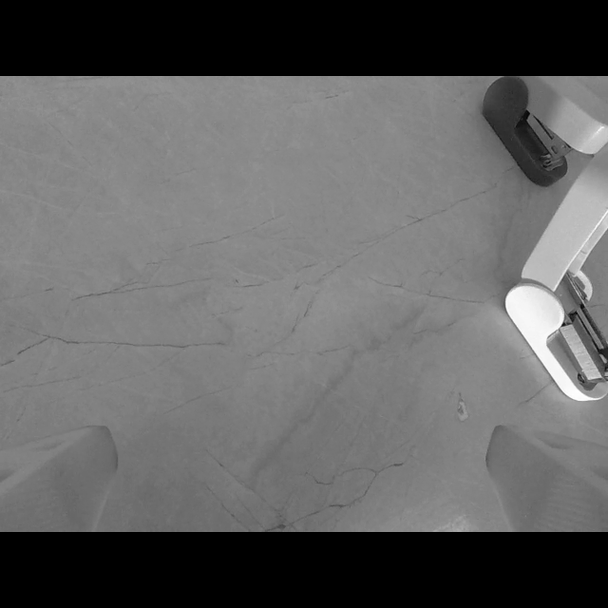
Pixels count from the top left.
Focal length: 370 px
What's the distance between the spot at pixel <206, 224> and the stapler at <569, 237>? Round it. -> 0.15 m
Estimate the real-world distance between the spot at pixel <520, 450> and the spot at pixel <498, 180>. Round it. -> 0.18 m
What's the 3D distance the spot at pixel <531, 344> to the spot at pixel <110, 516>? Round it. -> 0.19 m
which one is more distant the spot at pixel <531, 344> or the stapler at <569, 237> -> The spot at pixel <531, 344>
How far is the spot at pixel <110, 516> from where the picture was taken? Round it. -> 0.12 m
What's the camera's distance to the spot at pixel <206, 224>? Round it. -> 0.16 m
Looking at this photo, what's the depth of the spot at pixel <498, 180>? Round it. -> 0.21 m
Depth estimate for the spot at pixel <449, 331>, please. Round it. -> 0.17 m
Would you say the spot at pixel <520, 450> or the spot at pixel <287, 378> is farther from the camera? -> The spot at pixel <287, 378>
